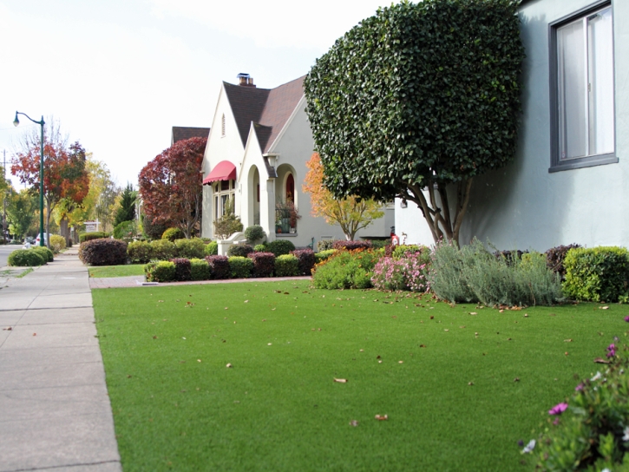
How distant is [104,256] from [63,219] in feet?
85.1

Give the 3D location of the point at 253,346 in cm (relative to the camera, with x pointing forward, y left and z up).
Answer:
(678, 73, -133)

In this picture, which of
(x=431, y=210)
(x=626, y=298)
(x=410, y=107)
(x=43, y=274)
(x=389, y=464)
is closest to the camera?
(x=389, y=464)

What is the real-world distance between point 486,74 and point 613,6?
8.57ft

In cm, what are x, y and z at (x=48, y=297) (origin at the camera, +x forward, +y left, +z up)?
(1250, 590, -136)

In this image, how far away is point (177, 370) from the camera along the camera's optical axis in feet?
18.7

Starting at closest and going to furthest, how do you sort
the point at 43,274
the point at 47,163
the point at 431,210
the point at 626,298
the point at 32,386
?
the point at 32,386, the point at 626,298, the point at 431,210, the point at 43,274, the point at 47,163

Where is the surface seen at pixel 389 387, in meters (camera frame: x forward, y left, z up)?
(4.98, -0.67, -1.34)

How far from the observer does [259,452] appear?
3.68 m

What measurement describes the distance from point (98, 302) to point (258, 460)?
8.90 metres

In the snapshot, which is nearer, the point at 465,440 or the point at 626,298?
the point at 465,440

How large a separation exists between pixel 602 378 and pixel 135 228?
43.4 metres

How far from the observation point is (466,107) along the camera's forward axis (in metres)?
11.8

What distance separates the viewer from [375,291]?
42.1 ft

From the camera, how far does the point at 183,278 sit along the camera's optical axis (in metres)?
17.5

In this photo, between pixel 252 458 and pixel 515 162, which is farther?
pixel 515 162

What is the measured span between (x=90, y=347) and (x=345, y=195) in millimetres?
8817

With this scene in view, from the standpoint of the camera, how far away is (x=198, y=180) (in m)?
33.6

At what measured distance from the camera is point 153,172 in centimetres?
3291

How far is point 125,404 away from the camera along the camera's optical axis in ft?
15.4

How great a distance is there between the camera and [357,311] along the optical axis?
954cm

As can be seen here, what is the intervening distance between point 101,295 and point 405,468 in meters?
10.8

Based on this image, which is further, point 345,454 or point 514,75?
point 514,75
